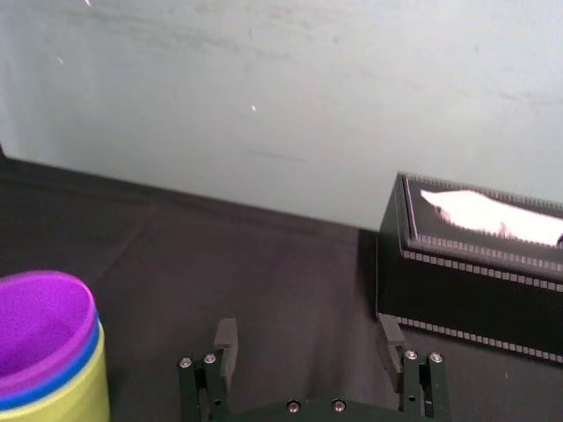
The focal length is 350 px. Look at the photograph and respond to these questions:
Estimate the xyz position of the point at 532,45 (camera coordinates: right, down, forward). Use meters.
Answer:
(0.364, -0.252, 0.504)

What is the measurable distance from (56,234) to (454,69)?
59.4 cm

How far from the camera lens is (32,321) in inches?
7.69

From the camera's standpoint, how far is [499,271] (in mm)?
258

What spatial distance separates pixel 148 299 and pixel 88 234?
0.12m

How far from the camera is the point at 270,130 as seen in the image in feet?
2.17

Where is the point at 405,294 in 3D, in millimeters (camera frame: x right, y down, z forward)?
(100, 65, 289)

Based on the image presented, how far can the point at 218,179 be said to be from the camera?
74.5 cm

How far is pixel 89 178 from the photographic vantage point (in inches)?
18.05

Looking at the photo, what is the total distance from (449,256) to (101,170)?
0.78 meters

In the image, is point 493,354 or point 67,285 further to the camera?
point 493,354

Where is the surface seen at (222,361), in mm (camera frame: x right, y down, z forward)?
(-27, 63, 150)

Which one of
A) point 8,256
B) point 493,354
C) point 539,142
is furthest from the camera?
point 539,142

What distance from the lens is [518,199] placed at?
1.090 feet

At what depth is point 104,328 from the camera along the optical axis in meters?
0.28

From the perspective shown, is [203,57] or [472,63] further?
[203,57]

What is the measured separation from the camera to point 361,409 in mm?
117

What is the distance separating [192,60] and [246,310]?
1.628 ft

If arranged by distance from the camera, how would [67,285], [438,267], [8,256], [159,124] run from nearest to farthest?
[67,285] → [438,267] → [8,256] → [159,124]

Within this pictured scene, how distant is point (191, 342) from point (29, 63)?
2.374ft

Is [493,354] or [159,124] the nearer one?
[493,354]

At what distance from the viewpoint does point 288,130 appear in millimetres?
653

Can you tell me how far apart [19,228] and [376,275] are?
15.10 inches
